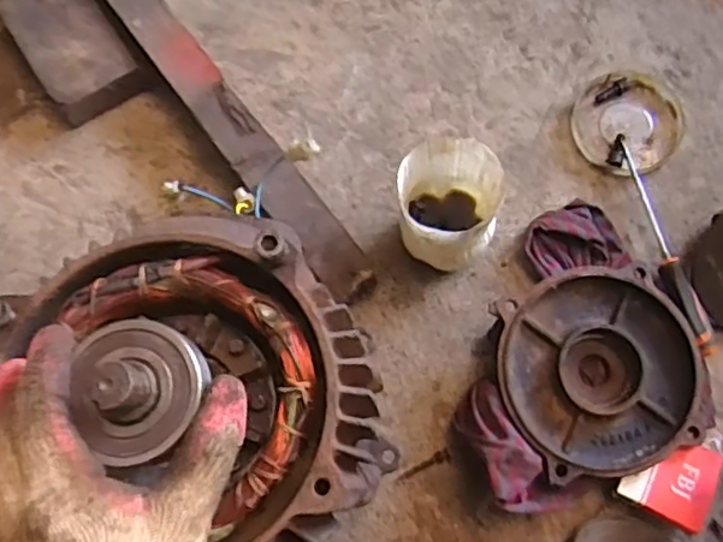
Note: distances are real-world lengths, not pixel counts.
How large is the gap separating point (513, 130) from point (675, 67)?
198 mm

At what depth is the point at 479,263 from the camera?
698mm

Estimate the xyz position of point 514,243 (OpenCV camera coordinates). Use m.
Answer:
(0.157, -0.028, 0.694)

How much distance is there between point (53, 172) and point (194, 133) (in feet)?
0.510

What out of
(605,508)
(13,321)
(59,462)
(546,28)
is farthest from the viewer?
(546,28)

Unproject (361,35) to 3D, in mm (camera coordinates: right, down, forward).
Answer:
(1, -268, 788)

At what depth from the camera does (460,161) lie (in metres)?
0.638

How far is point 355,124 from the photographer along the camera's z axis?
75.3cm

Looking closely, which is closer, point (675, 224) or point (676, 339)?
point (676, 339)

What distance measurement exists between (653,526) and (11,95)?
0.803 meters

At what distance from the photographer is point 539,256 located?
0.681 metres

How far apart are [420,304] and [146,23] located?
419 mm

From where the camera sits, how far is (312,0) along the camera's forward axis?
2.647 feet

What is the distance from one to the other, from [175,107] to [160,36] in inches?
2.87

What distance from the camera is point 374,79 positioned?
76.9 cm

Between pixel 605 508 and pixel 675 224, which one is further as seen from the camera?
pixel 675 224

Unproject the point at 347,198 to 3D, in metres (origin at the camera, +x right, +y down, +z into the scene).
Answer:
(-0.015, -0.076, 0.726)

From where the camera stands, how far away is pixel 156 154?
0.762 metres

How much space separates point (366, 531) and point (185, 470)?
35.6 cm

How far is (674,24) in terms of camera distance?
75.7cm

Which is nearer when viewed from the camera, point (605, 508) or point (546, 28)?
point (605, 508)

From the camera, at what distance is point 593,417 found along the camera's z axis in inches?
23.92

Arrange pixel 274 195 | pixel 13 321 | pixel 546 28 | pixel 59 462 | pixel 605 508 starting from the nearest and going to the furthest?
pixel 59 462
pixel 13 321
pixel 605 508
pixel 274 195
pixel 546 28
